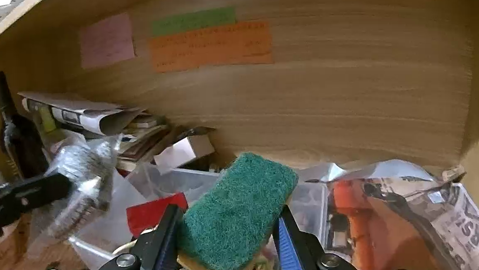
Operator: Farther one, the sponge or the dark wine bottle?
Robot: The dark wine bottle
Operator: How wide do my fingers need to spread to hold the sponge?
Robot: 35 mm
